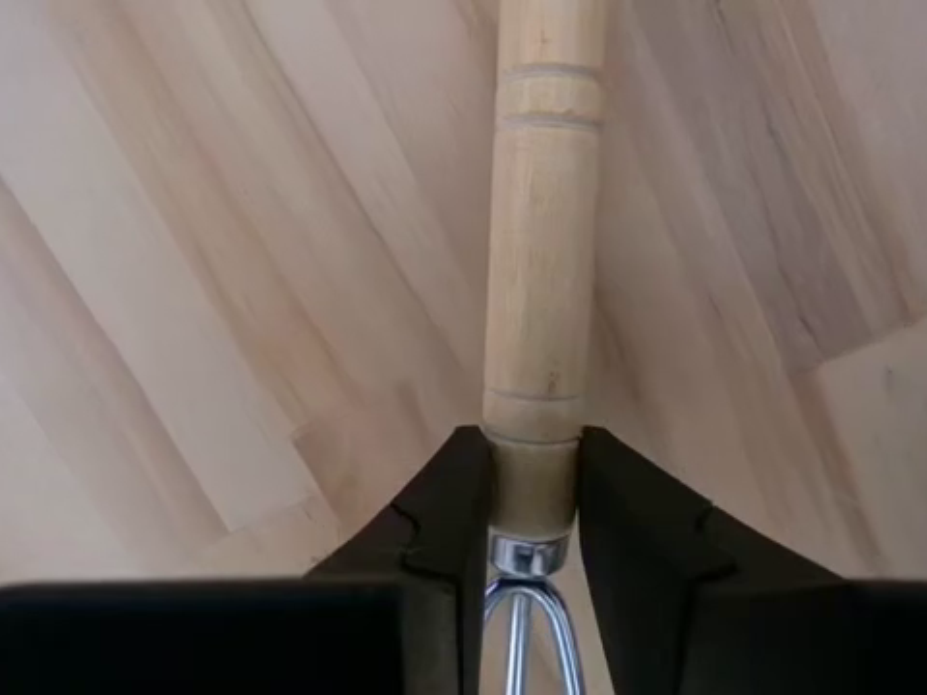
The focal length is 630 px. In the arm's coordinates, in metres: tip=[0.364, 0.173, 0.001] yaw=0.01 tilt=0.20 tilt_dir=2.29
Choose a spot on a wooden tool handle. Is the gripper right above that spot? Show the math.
Wooden tool handle: pixel (551, 55)
Where the gripper would land: (534, 462)
Error right in the image ≈ 0.002 m
Error up in the image ≈ 0.065 m
Image right, in the arm's axes = (cos(yaw), sin(yaw)) = (cos(0.01), sin(0.01)) = (1.000, 0.010)
Image up, in the arm's axes = (-sin(yaw), cos(yaw)) = (-0.010, 1.000)
Move = error right * image right + error up * image up = 0.002 * (1.000, 0.010) + 0.065 * (-0.010, 1.000) = (0.001, 0.065) m
New position = tip + move = (0.364, 0.173) + (0.001, 0.065) = (0.365, 0.238) m
Length of the move = sqrt(0.001^2 + 0.065^2) = 0.065 m
Lined up (within 0.02 m)? 0.065 >= 0.02, so no
